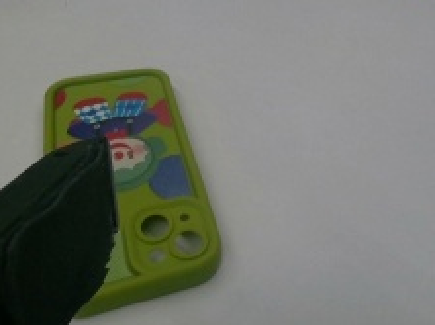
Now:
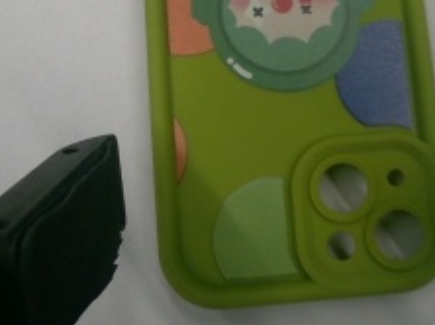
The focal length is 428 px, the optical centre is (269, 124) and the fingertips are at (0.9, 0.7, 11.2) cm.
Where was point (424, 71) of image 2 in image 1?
[197, 173]
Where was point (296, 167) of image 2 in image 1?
[127, 221]
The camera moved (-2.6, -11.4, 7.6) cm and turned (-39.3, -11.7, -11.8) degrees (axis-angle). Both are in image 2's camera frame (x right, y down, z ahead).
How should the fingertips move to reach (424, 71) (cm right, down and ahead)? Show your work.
Match in image 1: (197, 173)
Lens distortion: small
Without the rotation = (197, 173) rotated by (39.3, 11.7, 11.8) degrees = (308, -158)
Disparity in y = -158 - 71 = -229 px
Pixels from centre = -158 - 124 = -282 px
Depth = (focal length · move down - pixels from centre · move ahead) / disparity = (428 · (-11.4) - (-282) · 7.6) / (-229) = (-4879.2 - (-2143.2)) / (-229) = -2736 / (-229) = 11.9 cm
Right of the camera = (x - centre x) · depth / focal length = (424 - 269) · 11.9 / 428 = 4.3 cm
Down from the camera = (y - centre y) · depth / focal length = (71 - 124) · 11.9 / 428 = -1.5 cm
Offset = (right, down, depth) - fingertips = (4.3, -1.5, 11.9) - (0.9, 0.7, 11.2) = (3.4, -2.2, 0.7) cm
Is that point where the fingertips would close? no
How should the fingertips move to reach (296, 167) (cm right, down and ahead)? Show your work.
Match in image 1: (127, 221)
Lens distortion: small
Without the rotation = (127, 221) rotated by (39.3, 11.7, 11.8) degrees = (227, -111)
Disparity in y = -111 - 167 = -278 px
Pixels from centre = -111 - 124 = -235 px
Depth = (focal length · move down - pixels from centre · move ahead) / disparity = (428 · (-11.4) - (-235) · 7.6) / (-278) = (-4879.2 - (-1786)) / (-278) = -3093.2 / (-278) = 11.1 cm
Right of the camera = (x - centre x) · depth / focal length = (296 - 269) · 11.1 / 428 = 0.7 cm
Down from the camera = (y - centre y) · depth / focal length = (167 - 124) · 11.1 / 428 = 1.1 cm
Offset = (right, down, depth) - fingertips = (0.7, 1.1, 11.1) - (0.9, 0.7, 11.2) = (-0.2, 0.4, -0.1) cm
Is that point where the fingertips would close? yes
